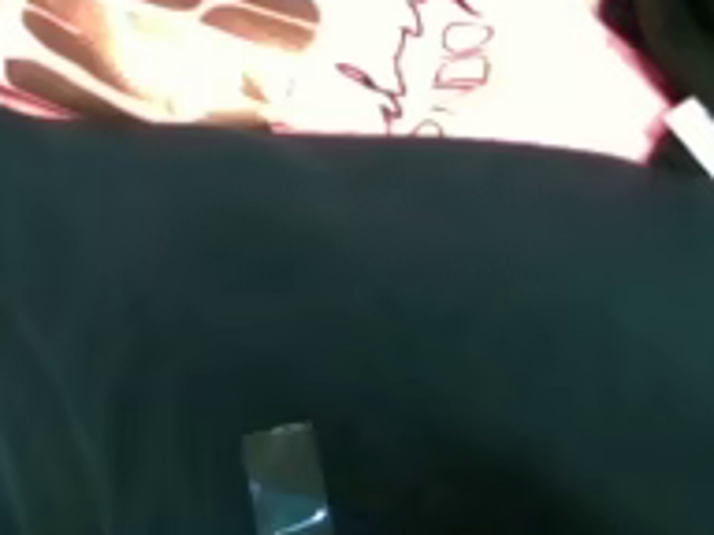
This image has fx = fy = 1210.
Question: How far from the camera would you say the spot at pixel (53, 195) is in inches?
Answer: The depth is 8.8 in.

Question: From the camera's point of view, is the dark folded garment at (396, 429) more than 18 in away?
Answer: No.

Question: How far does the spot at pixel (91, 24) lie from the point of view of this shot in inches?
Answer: Estimated at 10.4 in.

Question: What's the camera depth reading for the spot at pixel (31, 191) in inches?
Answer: 8.8 in.

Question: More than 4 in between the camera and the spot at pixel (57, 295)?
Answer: Yes.

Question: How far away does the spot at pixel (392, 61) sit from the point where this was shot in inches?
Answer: It's about 10.8 in away.

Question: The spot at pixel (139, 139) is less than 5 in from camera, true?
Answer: No.

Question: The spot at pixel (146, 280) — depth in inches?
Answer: Maybe 8.4 in.

